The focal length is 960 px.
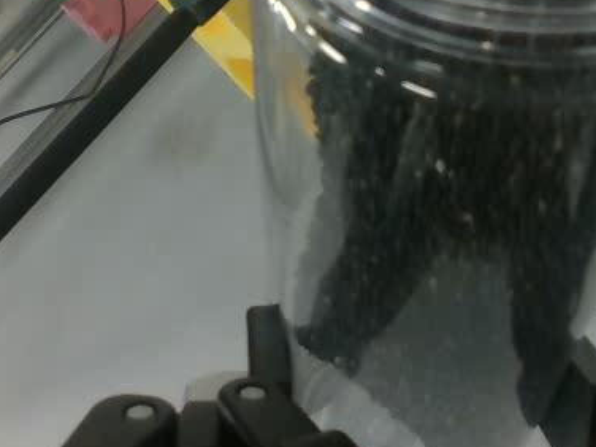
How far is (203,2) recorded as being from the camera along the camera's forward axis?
676 millimetres

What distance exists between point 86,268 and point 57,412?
31.1 cm

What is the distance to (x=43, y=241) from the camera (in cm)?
178.7

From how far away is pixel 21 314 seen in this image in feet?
5.39

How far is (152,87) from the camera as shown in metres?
1.98

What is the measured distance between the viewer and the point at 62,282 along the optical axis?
162.3 centimetres

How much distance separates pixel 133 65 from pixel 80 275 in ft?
3.19

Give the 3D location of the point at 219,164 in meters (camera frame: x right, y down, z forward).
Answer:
(-0.129, -0.098, 1.574)

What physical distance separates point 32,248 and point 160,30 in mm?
1190

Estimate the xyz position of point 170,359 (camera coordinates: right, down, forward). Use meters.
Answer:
(-0.171, 0.181, 1.285)

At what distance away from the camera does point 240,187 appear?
4.854ft

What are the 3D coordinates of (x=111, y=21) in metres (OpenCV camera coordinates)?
(-0.461, -0.502, 2.339)

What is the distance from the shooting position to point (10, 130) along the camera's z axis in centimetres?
247.8

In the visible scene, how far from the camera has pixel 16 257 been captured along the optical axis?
1814mm

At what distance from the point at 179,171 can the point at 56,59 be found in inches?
45.44

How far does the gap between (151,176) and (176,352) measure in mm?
497

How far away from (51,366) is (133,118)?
2.103 feet

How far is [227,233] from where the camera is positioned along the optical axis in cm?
141.4
